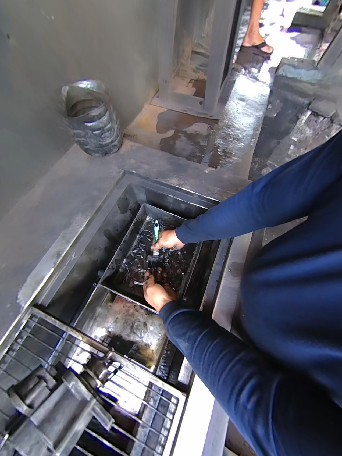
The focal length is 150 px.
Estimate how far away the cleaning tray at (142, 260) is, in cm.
57.0
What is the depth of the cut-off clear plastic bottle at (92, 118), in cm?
51.9
